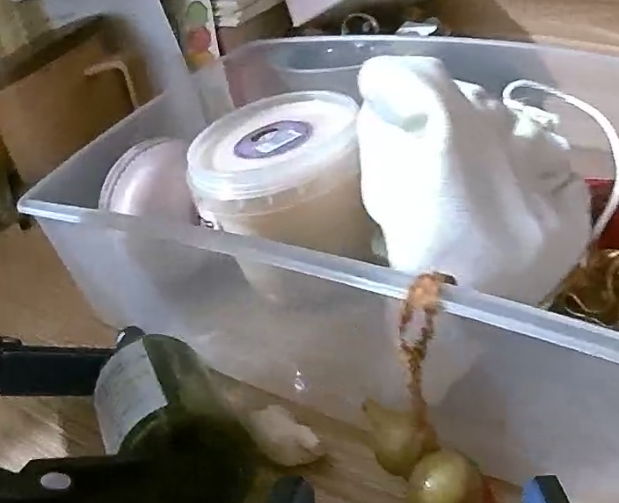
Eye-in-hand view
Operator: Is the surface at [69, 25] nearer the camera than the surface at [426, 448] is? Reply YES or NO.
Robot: NO
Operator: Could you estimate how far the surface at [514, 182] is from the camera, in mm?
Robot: Estimated at 126 millimetres.
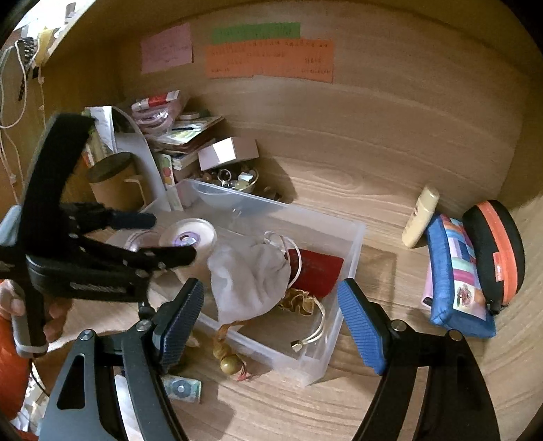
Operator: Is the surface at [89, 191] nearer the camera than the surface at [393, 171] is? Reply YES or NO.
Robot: NO
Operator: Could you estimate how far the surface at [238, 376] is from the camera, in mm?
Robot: Estimated at 167 millimetres.
